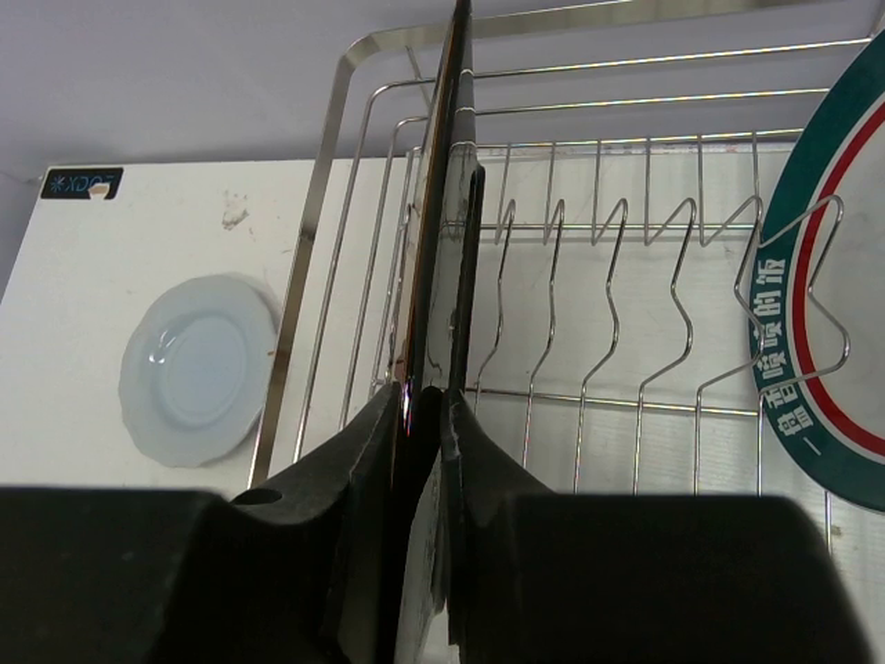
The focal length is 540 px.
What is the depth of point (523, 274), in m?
0.363
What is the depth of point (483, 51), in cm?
31.6
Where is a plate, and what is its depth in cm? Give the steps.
Location: (198, 358)
Edges: (175, 465), (215, 276)
Size in pixels = √((215 - 175)² + (465 - 276)²) = 193 px
True size ≈ 14.9 cm
Distance from the camera = focal length × true size / size in pixels = 540 × 14.9 / 193 = 41.7 cm
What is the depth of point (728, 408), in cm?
30.3
